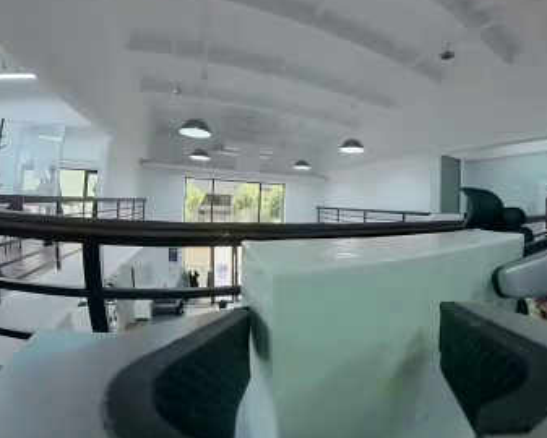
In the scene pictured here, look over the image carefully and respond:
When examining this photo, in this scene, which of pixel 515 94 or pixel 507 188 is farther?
pixel 507 188

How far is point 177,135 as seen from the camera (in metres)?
6.74

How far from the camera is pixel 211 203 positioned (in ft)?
23.59

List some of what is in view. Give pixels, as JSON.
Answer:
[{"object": "box", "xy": [353, 382]}]

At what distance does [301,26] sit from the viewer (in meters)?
3.03

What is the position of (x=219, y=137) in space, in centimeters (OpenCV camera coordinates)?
(-154.6, -222.9, 674.2)

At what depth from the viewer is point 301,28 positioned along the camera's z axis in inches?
120.72

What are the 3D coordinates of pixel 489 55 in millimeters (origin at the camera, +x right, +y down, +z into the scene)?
(3320, -2645, 2380)

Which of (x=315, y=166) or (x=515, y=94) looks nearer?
(x=515, y=94)

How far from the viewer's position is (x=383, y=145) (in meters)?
5.38

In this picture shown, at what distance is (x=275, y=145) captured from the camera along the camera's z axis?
7.16 meters

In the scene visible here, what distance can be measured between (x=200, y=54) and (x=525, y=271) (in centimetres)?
491.2

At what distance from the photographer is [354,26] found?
9.325 ft

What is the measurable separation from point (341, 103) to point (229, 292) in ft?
17.80

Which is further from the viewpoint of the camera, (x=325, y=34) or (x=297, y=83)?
(x=297, y=83)

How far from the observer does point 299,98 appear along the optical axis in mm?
5183

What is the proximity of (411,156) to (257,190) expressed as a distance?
4.54 meters

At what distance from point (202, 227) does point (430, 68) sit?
15.751 feet
